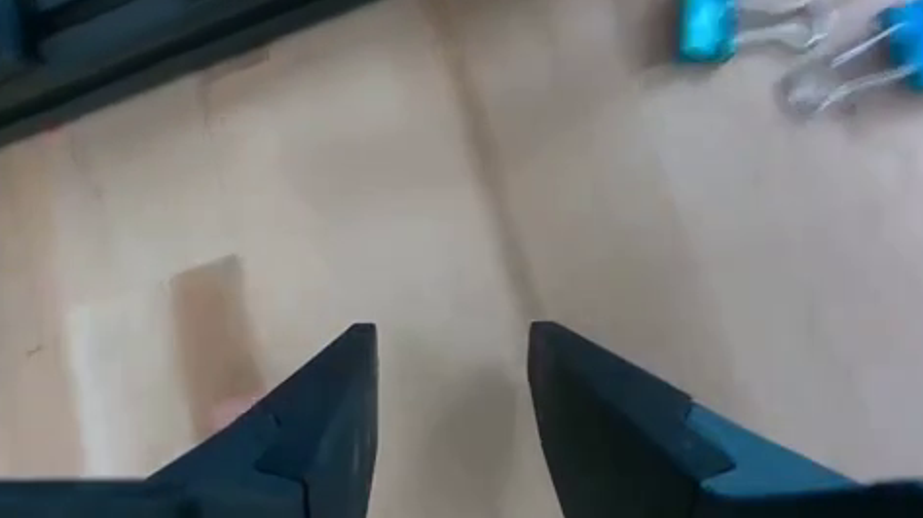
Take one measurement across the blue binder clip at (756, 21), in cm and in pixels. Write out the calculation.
Real size ~ 2.8 cm
Endpoints: (679, 16), (831, 26)
Apparent size = sqrt((831 - 679)**2 + (26 - 16)**2) = 152 px
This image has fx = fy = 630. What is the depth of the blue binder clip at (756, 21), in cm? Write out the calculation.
Depth = focal length * real size / apparent size = 630 * 2.8 / 152 = 11.6 cm
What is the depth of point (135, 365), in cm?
13.8
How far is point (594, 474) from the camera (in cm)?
7.8
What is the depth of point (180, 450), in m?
0.13
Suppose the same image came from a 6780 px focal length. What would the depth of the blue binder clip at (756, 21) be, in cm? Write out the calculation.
Depth = focal length * real size / apparent size = 6780 * 2.8 / 152 = 124.9 cm
